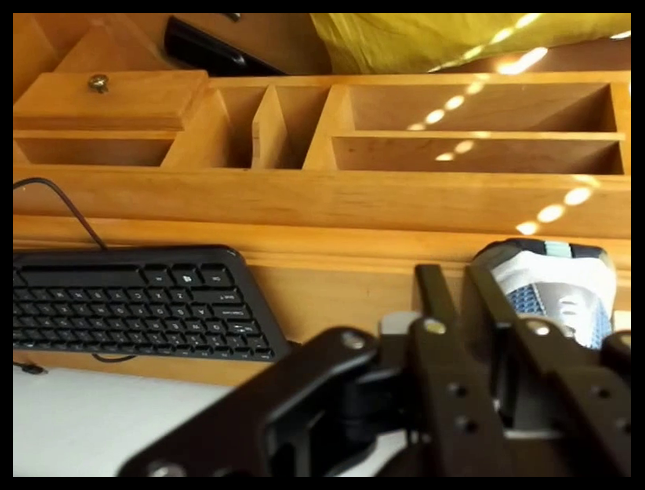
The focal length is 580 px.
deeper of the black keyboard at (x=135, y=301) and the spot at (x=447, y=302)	The black keyboard at (x=135, y=301)
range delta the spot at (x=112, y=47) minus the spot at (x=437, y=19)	21 cm
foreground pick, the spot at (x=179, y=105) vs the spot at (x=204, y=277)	The spot at (x=204, y=277)
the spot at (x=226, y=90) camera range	64 cm
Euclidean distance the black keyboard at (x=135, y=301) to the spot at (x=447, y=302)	36 cm
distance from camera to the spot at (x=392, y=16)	60 cm
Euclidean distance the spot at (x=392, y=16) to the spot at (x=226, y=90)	20 cm
